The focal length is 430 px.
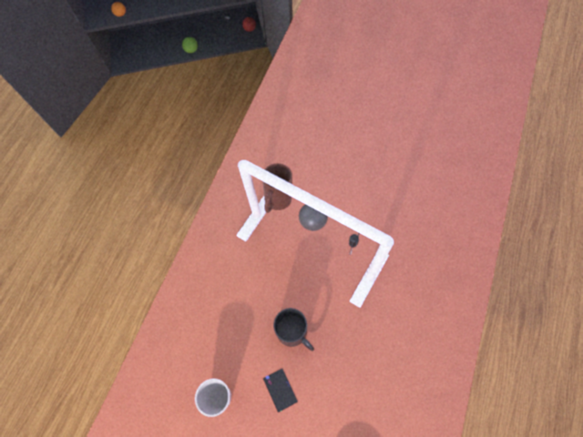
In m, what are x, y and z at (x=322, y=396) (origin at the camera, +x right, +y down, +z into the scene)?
(0.072, 0.423, 1.012)

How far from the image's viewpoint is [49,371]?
1.713 meters

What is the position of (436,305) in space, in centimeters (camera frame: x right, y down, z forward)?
(37.0, 22.1, 108.5)

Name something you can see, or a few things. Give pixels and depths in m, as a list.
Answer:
- ball (311, 218): 0.926 m
- cup (212, 397): 1.017 m
- card (280, 390): 1.020 m
- mug (274, 194): 0.976 m

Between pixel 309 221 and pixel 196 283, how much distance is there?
0.391 metres

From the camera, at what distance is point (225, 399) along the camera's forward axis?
1.014 m

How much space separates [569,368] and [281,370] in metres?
1.273

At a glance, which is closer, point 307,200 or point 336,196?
point 307,200

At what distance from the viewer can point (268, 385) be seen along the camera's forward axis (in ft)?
3.364

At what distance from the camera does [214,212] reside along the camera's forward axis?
1209 millimetres

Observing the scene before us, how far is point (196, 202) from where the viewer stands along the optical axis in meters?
1.982

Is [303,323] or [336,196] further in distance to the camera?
[336,196]

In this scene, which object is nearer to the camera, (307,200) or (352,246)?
(307,200)

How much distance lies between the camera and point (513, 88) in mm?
1336

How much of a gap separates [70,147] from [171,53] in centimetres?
73.2

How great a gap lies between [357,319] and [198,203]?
1.130 m

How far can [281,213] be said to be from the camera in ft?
3.938

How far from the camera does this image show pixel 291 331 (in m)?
1.069
